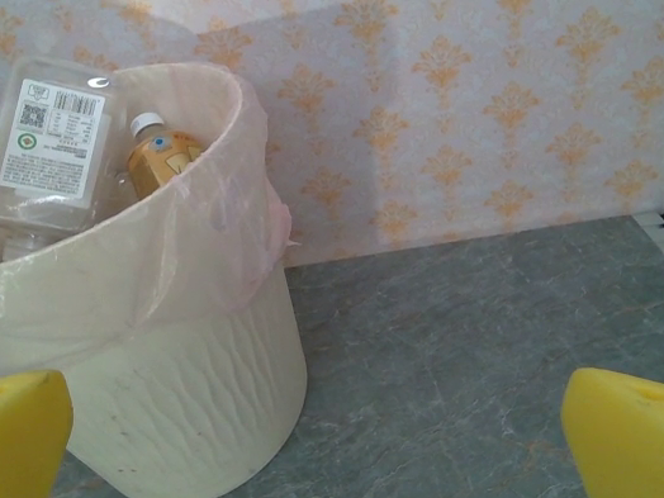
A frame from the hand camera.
| the white printed label @ [53, 131] left/right of gripper | left |
| viewer distance to the white printed label @ [53, 131] (millimetres) | 383 |
| gripper advance to level with the bin @ [161, 314] (millimetres) | 157 |
| side shift to align with the bin @ [161, 314] (millimetres; use signs: + is right) | -87 |
